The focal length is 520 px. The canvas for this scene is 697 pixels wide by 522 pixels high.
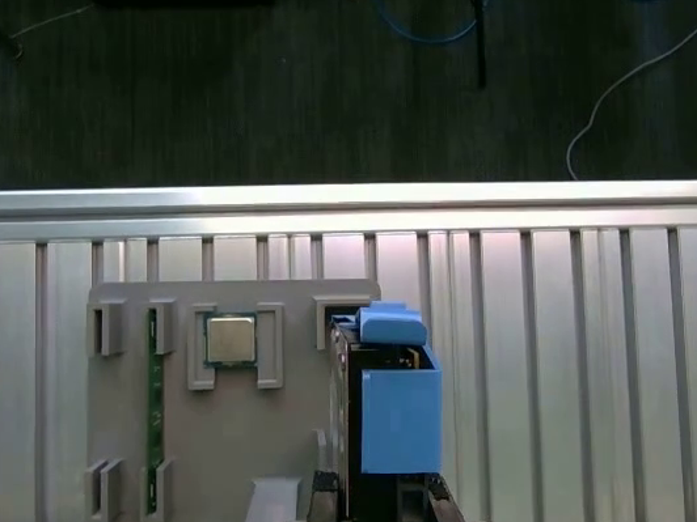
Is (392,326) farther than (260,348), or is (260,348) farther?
(260,348)

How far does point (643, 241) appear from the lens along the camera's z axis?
0.400 meters

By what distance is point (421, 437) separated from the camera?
12.6 centimetres

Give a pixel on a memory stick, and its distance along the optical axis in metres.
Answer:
[153,395], 0.341 metres

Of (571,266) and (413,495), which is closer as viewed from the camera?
(413,495)

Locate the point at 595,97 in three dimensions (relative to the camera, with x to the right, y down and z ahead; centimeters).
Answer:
(60.5, -40.1, 126.7)

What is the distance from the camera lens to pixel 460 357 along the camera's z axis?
384 millimetres

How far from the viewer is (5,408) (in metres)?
0.357

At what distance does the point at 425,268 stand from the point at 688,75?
129.3cm

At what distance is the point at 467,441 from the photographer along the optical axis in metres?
0.379

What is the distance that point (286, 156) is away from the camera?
1.192 metres

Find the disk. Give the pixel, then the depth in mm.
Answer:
(391, 400), 126 mm

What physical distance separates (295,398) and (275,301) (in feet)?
0.229

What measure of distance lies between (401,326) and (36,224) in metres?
0.333

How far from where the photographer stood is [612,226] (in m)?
0.401

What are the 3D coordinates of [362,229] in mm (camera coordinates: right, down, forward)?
(10, -23, 386)

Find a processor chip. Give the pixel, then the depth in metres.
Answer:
[231,339], 0.352 metres

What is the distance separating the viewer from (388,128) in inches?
47.79

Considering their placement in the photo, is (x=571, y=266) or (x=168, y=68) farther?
(x=168, y=68)

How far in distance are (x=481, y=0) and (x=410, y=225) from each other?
1.028 meters
